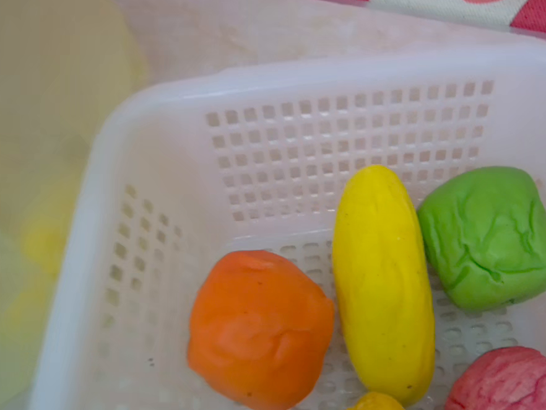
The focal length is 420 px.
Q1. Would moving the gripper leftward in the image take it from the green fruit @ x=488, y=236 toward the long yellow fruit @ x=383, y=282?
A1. yes

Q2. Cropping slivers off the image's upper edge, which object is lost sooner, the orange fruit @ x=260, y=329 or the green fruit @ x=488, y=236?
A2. the green fruit

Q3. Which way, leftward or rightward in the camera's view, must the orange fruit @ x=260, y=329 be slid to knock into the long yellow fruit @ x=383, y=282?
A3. rightward

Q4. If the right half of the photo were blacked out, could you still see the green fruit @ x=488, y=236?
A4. no

